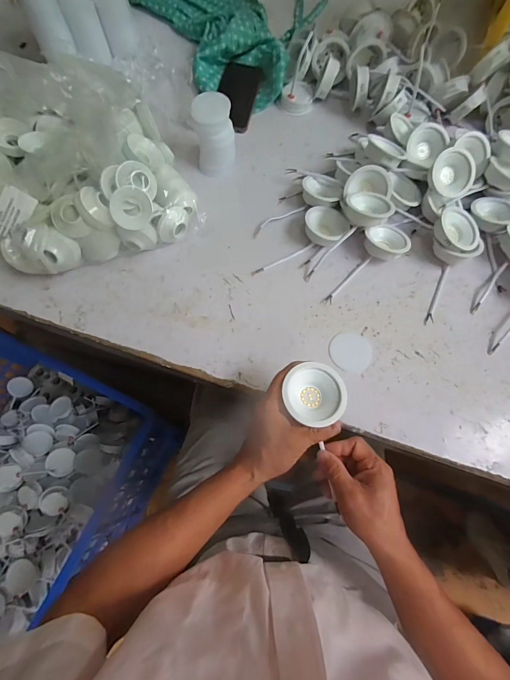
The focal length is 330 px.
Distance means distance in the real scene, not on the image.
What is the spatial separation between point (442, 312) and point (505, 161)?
0.276m

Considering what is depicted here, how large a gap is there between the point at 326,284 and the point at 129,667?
1.511 feet

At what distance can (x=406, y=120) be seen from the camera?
1.963 ft

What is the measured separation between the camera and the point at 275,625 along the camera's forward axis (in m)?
0.255

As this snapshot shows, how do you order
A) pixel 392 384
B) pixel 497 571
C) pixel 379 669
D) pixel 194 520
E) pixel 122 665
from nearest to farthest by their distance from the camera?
1. pixel 122 665
2. pixel 379 669
3. pixel 194 520
4. pixel 392 384
5. pixel 497 571

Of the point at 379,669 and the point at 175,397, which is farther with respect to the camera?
the point at 175,397

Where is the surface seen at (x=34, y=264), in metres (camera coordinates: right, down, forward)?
(-0.311, -0.106, 0.466)

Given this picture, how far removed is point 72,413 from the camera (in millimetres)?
1007

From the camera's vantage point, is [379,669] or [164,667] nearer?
[164,667]

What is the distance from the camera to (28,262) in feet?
1.522

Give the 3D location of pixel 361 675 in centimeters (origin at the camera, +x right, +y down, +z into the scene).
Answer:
(7.3, 23.1, 22.7)

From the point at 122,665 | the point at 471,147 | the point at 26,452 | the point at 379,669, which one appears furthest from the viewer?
the point at 26,452

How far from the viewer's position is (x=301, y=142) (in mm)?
616

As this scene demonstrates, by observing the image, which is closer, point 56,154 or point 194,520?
point 194,520

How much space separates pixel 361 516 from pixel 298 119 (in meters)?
0.679

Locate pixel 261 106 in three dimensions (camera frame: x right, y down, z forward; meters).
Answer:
(0.012, -0.449, 0.636)

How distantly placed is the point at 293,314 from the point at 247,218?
18.8 centimetres

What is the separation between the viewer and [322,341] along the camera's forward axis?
0.482m

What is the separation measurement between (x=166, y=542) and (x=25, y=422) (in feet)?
2.960

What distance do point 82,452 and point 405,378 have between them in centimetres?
87.6

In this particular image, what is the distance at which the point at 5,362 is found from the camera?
1074 mm

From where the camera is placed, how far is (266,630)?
0.253m

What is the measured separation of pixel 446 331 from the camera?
1.607 feet
